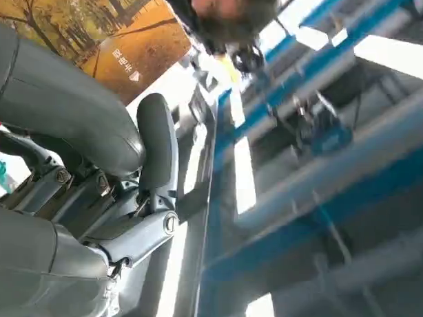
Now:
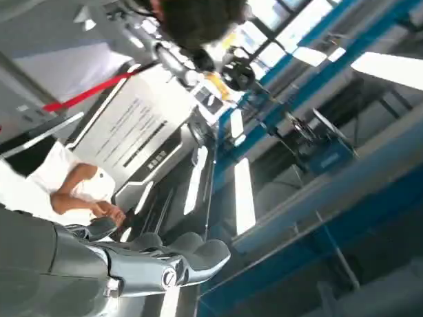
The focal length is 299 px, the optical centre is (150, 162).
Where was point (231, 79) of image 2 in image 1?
[241, 61]
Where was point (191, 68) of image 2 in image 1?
[202, 51]
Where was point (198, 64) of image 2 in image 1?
[209, 47]
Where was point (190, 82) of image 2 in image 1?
[201, 65]
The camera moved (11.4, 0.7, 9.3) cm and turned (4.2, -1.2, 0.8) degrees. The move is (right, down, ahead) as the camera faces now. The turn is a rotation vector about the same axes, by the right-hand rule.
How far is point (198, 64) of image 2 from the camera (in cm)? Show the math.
Match in image 1: (209, 47)
Lens distortion: small
Without the rotation = (209, 47) rotated by (-4.2, 1.2, -0.8) degrees = (213, 70)
Disparity in x = 213 − 198 = 15 px
Pixels from centre = 213 − 150 = 63 px
Depth = (focal length × move right − pixels from centre × move ahead) / disparity = (299 × 11.4 − 63 × 9.3) / 15 = (3408.6 − 585.9) / 15 = 2822.7 / 15 = 188.2 cm
